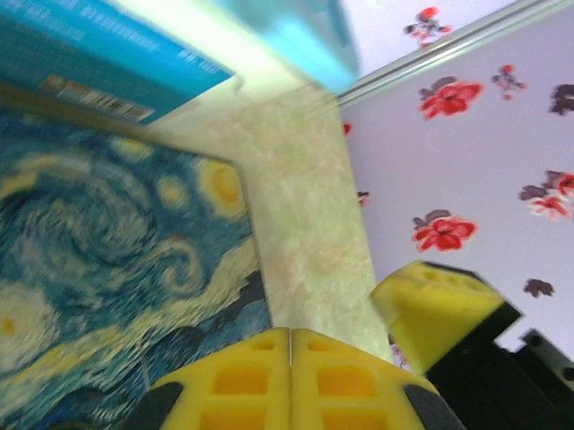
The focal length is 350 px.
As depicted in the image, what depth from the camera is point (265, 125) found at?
19.34 inches

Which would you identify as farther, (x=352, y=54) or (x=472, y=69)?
(x=472, y=69)

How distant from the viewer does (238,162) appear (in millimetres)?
415

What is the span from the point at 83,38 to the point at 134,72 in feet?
0.118

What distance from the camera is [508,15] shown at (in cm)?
65.1

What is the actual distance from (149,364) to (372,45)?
703 millimetres

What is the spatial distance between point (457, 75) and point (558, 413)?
717mm

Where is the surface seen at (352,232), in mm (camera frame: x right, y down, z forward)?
(123, 33, 659)

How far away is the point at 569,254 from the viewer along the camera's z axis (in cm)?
59.1

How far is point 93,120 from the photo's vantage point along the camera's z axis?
0.831 feet

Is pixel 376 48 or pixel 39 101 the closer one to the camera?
pixel 39 101

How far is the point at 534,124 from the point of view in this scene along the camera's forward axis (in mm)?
635

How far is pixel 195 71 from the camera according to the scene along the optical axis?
0.226 meters

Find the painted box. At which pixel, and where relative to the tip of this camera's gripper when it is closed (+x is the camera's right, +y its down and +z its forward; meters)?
(108, 269), offset (-0.083, -0.005, 0.065)

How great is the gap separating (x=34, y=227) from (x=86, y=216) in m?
0.022

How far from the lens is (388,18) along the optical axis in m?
0.629

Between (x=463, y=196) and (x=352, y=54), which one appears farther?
(x=463, y=196)

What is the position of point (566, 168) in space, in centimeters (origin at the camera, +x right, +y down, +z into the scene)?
(48.5, -8.0, 60.5)
